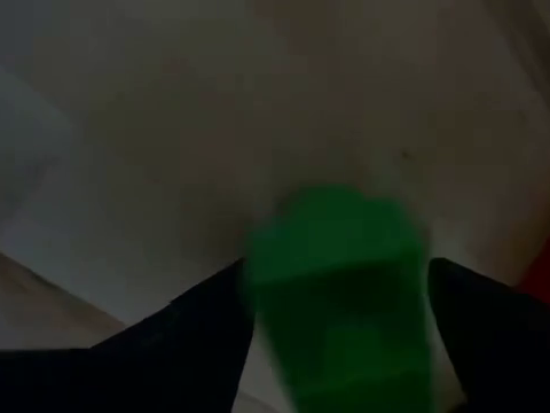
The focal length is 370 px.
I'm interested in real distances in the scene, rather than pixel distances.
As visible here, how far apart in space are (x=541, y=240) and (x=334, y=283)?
6.8cm

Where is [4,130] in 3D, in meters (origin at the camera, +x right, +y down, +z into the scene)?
(-0.063, -0.018, 0.093)

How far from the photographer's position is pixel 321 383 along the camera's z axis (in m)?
0.103

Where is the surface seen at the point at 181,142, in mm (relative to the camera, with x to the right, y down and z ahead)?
(-22, -15, 93)

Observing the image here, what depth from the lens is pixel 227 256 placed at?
0.359ft

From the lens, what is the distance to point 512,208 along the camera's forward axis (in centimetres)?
10.0

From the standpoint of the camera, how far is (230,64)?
0.277ft

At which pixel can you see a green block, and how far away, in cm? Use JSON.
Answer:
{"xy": [336, 286], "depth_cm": 9.3}

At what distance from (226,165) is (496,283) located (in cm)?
7.0

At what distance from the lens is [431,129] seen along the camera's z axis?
90mm

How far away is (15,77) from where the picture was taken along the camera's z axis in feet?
0.286

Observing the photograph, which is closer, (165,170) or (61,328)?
(165,170)

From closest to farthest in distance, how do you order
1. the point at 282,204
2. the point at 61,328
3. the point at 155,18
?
the point at 155,18, the point at 282,204, the point at 61,328

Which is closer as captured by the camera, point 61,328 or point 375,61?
point 375,61

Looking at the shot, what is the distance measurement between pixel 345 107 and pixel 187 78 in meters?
0.037

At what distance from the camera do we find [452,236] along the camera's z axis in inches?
4.13

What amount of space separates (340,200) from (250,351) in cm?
6.4

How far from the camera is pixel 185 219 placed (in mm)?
104
